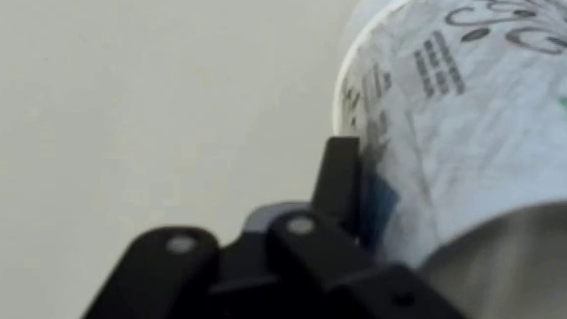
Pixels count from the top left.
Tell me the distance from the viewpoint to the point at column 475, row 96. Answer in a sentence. In this image, the depth of the point at column 475, row 96 is roughly 13.7 centimeters.
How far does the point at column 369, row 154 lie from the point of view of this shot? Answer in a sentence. The range from the camera to the point at column 369, row 154 is 15.3 centimeters.
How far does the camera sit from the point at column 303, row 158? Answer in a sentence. Looking through the camera, the point at column 303, row 158 is about 32.2 centimeters away.
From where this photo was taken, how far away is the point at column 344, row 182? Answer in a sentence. The depth of the point at column 344, row 182 is 13.8 centimeters.
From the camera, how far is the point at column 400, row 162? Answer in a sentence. By my estimate, the point at column 400, row 162 is 13.6 centimeters from the camera.
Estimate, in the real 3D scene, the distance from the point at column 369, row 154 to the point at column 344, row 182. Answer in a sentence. A straight line from the point at column 369, row 154 to the point at column 344, row 182 would be 1.8 centimeters long.
